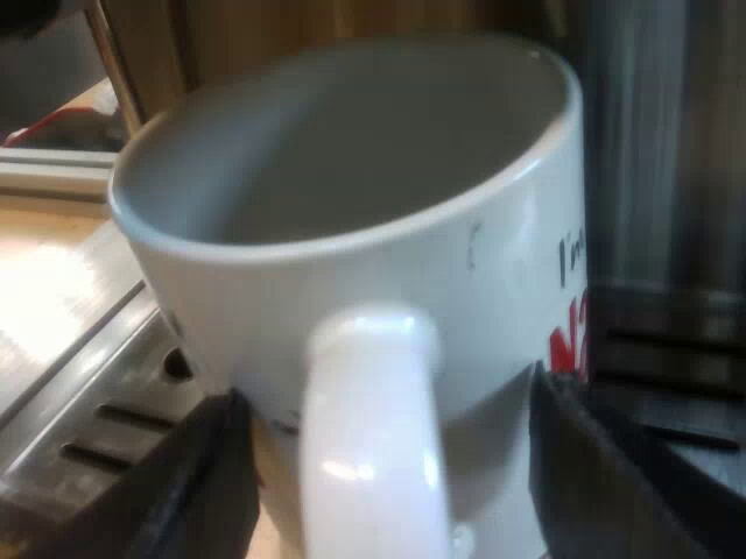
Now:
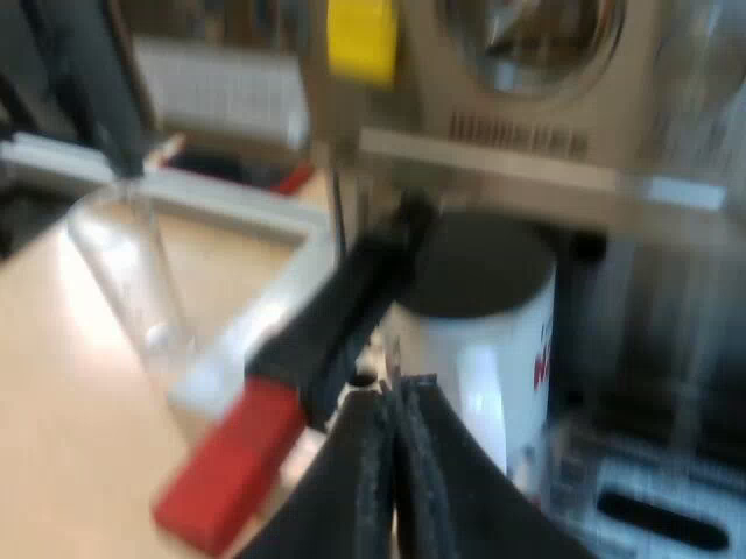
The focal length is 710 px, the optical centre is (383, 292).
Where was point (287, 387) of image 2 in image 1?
out of view
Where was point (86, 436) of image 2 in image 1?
out of view
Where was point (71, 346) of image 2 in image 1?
out of view
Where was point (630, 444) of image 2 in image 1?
[681, 416]
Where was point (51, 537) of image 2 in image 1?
out of view
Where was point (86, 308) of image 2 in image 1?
out of view
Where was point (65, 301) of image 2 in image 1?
out of view
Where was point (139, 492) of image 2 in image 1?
out of view
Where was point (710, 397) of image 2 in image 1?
out of view
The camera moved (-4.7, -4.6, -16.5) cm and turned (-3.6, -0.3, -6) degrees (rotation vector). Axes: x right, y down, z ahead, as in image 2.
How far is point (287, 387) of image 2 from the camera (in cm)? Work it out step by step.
In image 1: out of view, so can't triangulate
Depth ≈ 21.2 cm
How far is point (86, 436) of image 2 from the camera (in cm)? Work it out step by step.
In image 1: out of view, so can't triangulate
Depth ≈ 46.4 cm
